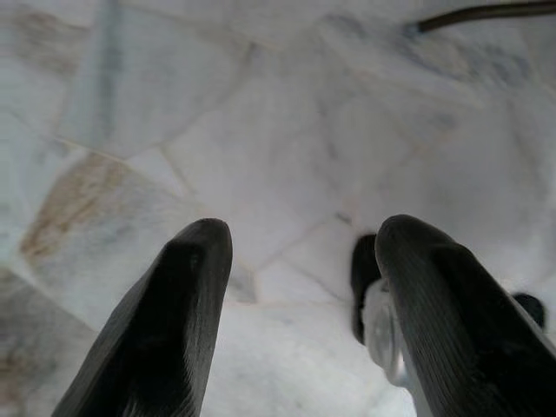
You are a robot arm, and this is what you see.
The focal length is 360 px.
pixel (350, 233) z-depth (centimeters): 66.7
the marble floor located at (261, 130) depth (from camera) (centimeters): 69.6
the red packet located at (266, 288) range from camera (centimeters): not in this picture
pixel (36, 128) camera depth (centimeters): 82.9
